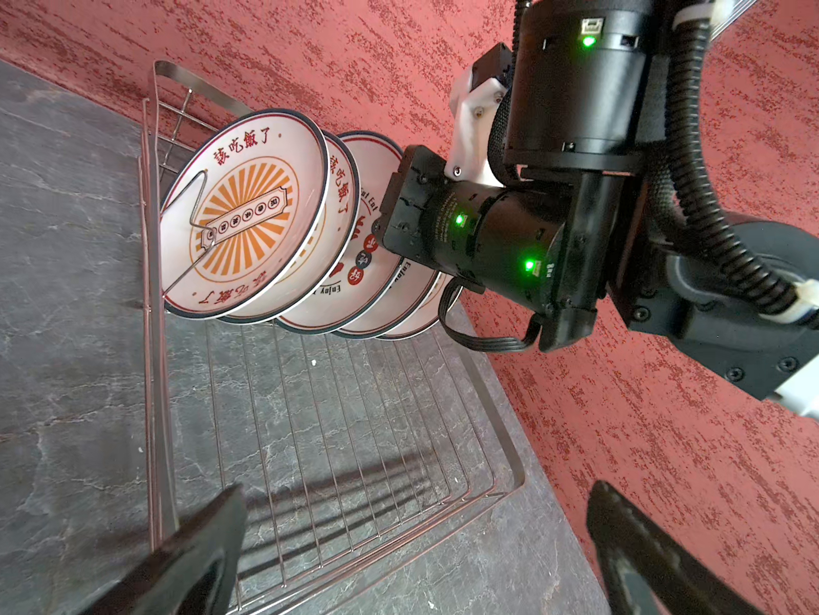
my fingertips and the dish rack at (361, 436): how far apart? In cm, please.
29.7 centimetres.

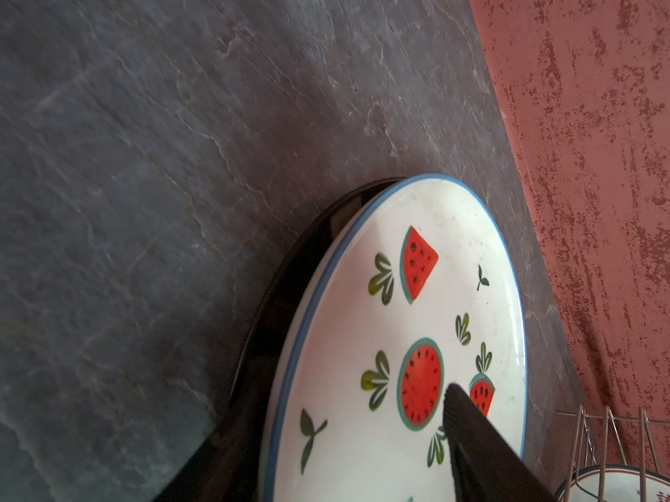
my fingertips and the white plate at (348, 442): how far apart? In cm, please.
4.0 centimetres.

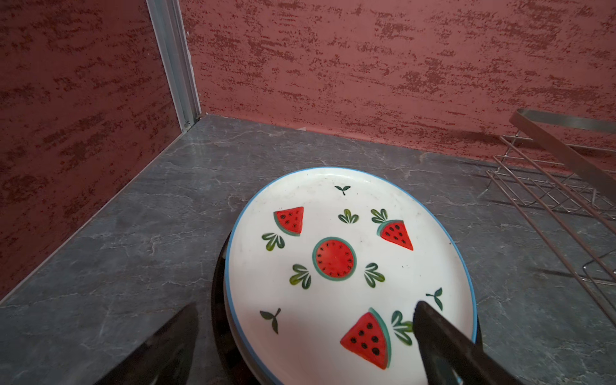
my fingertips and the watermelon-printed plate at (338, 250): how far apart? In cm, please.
11.2 centimetres.

